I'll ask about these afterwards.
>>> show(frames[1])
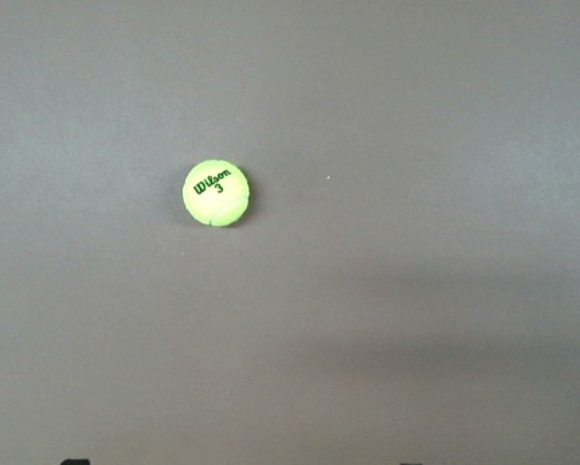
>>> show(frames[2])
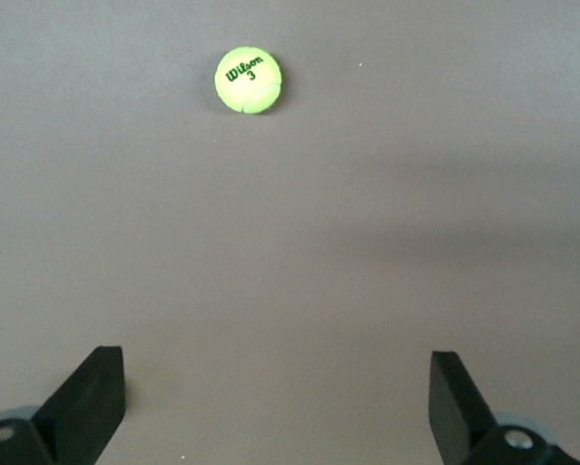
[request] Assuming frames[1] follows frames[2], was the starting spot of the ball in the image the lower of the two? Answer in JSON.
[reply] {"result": "no"}
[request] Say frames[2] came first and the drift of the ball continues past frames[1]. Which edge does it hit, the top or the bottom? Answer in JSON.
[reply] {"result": "the bottom"}
